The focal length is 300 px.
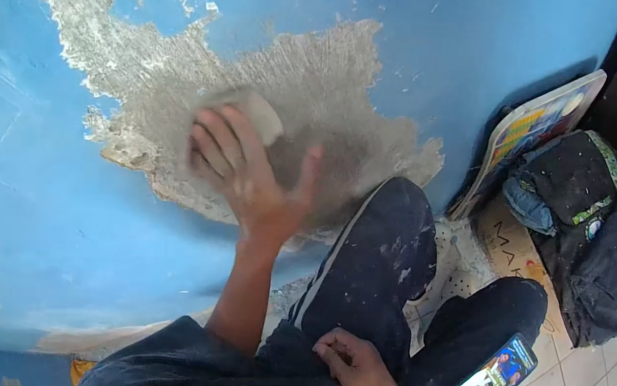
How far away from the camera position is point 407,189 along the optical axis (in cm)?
46.6

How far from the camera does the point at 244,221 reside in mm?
327

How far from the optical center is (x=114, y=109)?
0.654 feet

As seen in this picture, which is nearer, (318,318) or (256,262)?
(256,262)

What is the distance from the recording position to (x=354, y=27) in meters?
0.223

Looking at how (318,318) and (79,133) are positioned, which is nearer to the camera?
(79,133)

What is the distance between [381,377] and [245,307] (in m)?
0.204

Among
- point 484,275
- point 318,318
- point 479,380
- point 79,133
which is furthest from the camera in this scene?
point 484,275

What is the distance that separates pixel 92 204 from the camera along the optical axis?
0.272 metres

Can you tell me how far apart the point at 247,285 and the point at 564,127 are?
0.730 metres

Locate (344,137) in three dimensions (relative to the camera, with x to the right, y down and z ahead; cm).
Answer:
(4.3, -6.6, 35.3)

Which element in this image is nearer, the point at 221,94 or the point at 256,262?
the point at 221,94

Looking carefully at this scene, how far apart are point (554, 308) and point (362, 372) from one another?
0.516 metres

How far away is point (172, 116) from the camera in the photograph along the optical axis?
23.4 cm

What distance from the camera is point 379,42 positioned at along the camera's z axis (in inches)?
9.59

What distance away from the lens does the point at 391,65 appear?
0.276 metres

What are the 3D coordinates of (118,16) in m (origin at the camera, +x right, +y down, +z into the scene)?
(-0.118, -0.115, 0.139)

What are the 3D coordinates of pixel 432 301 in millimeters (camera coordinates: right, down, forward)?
(389, 331, 837)

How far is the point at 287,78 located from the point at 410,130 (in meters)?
0.218

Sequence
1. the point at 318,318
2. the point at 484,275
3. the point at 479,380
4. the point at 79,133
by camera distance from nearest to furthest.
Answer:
the point at 79,133, the point at 479,380, the point at 318,318, the point at 484,275

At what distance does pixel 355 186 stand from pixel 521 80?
0.332m

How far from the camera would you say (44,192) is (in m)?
0.218

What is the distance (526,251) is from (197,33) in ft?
2.319
